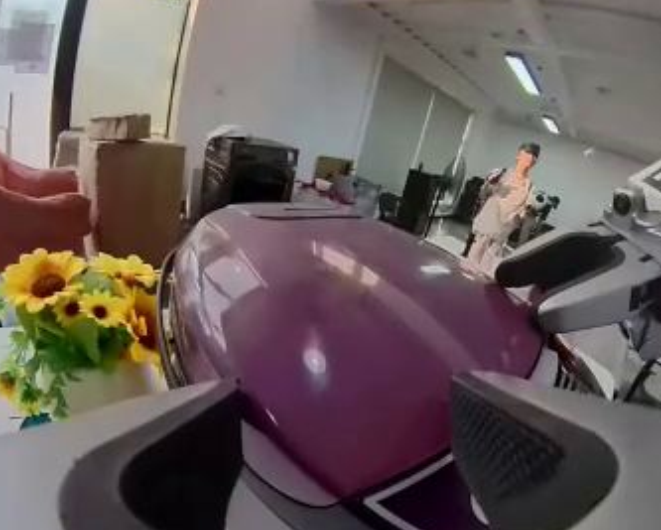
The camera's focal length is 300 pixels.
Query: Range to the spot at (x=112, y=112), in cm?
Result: 215.1cm
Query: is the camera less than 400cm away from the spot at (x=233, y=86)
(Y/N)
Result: Y
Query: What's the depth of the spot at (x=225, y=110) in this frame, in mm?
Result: 2554mm
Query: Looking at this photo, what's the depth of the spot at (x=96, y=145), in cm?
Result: 125.4cm
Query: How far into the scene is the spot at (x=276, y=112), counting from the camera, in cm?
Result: 289.6cm
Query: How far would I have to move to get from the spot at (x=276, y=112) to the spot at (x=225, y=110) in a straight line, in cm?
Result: 57.4cm
